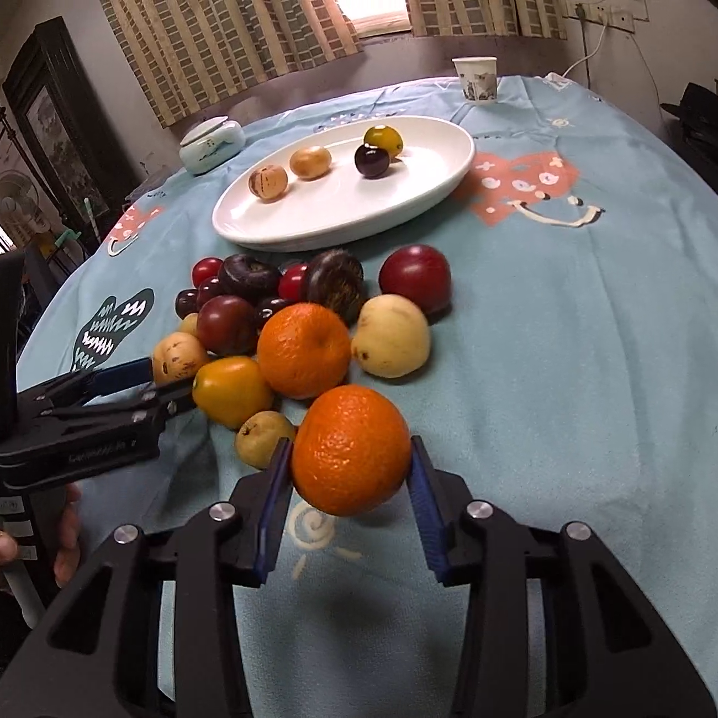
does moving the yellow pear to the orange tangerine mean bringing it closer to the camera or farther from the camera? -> Closer.
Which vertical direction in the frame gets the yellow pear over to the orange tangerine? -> Down.
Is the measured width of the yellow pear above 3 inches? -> No.
